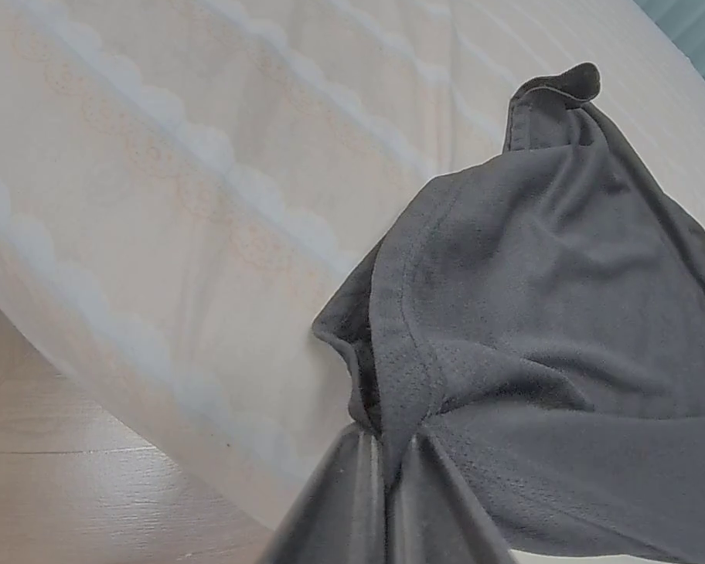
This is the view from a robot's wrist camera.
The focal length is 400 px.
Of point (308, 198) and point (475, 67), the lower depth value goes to point (308, 198).
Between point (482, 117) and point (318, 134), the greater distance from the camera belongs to point (482, 117).
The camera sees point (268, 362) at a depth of 14.7 cm.
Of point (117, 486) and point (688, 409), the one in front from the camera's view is point (688, 409).
